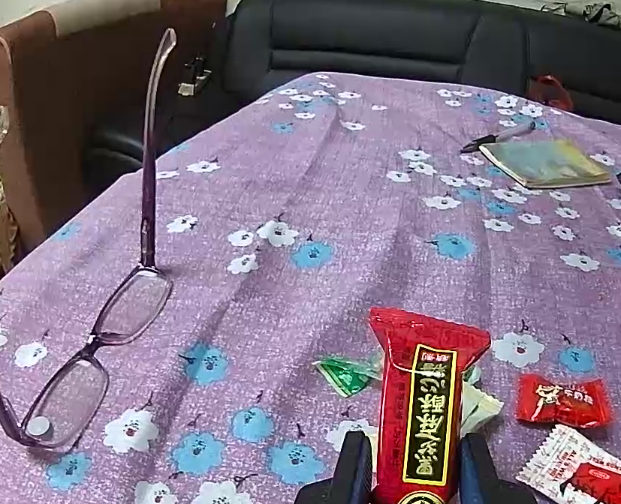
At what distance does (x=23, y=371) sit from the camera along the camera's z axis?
0.685 ft

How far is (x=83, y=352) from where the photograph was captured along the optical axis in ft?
0.721

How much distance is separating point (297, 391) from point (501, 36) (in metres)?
1.351

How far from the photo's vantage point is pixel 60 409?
0.190 meters

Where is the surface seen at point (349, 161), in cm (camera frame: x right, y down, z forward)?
(3.1, -7.8, 39.0)

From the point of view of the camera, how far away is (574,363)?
0.647 ft

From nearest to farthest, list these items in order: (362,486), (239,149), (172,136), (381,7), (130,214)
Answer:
1. (362,486)
2. (130,214)
3. (239,149)
4. (172,136)
5. (381,7)

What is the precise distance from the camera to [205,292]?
0.830ft

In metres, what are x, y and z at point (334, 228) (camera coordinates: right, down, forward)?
(0.015, -0.015, 0.298)

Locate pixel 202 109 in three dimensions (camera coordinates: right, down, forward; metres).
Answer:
(-0.346, -0.441, 1.362)

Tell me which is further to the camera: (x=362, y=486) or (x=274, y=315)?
(x=274, y=315)

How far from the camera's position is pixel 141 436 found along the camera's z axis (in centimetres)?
17.8

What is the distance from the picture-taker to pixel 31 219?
1169mm

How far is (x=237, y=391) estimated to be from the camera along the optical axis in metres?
0.199

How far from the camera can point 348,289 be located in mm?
247

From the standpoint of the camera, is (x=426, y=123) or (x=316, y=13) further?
(x=316, y=13)

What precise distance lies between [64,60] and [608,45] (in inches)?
61.00

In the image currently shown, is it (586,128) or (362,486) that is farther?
(586,128)

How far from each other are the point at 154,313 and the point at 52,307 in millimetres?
72

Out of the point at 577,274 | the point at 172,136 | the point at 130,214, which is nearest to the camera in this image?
the point at 577,274

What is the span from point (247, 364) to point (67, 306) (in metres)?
0.125

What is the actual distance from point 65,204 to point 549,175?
1.254m

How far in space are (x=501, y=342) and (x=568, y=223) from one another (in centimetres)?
15.3
